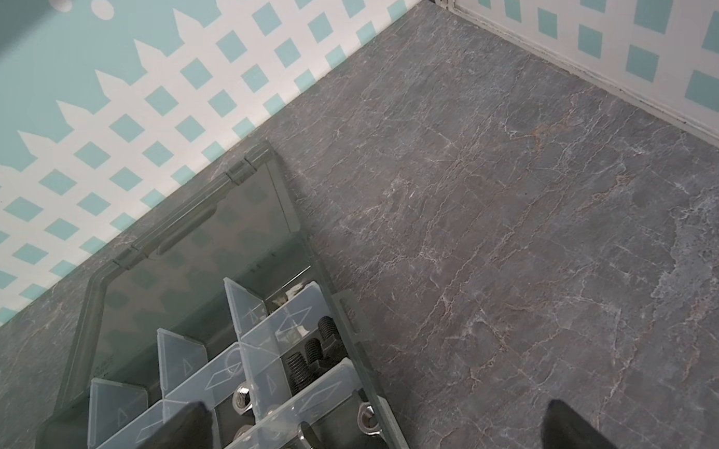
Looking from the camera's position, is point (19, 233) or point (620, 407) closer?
point (620, 407)

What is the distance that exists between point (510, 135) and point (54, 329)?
62.3cm

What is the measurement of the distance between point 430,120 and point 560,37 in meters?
0.180

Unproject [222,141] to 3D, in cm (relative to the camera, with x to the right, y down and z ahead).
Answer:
(-21.5, -12.3, 56.6)

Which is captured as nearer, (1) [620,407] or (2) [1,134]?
(1) [620,407]

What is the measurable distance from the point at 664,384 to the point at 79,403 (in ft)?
1.534

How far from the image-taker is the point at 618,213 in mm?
253

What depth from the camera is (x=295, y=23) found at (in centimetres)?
50.7

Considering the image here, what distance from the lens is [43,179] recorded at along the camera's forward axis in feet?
1.643

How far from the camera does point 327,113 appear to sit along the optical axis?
474mm

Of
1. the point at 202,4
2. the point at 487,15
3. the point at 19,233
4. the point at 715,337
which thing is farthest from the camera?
the point at 19,233

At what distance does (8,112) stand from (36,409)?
0.334 metres

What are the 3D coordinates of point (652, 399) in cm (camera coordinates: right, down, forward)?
(17.3, 9.6, 19.5)

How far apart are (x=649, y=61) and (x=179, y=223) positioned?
556mm

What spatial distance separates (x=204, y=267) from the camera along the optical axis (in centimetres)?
42.4

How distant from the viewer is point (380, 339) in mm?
285

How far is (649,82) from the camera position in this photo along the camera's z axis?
32.3cm

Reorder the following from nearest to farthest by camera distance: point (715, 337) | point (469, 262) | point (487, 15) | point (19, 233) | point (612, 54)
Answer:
point (715, 337)
point (469, 262)
point (612, 54)
point (487, 15)
point (19, 233)

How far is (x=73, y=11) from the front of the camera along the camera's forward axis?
413 mm

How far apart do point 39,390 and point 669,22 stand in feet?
2.458

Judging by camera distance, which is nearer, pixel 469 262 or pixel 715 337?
pixel 715 337

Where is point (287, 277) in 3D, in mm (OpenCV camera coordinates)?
(-70, 48, 347)

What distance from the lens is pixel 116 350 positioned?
41.8 cm
